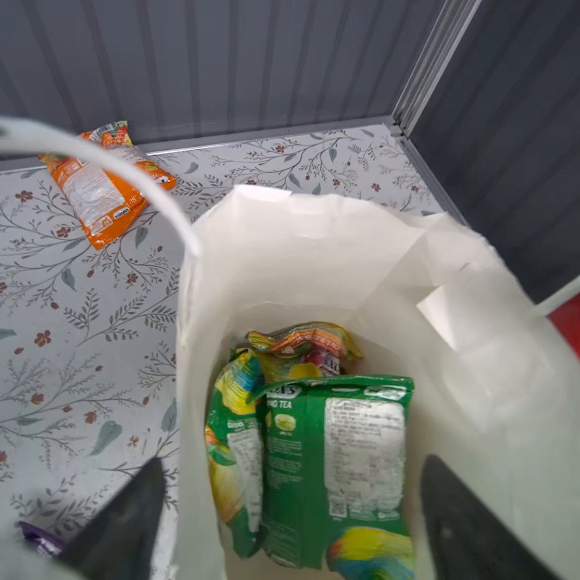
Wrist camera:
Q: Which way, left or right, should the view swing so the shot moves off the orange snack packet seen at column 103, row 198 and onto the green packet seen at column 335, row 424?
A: right
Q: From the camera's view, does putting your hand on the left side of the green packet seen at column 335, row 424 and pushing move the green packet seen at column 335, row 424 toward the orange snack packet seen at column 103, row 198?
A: no
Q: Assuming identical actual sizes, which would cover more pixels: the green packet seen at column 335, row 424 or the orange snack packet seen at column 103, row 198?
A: the green packet
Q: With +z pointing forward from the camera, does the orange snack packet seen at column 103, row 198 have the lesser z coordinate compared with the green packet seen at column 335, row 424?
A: no
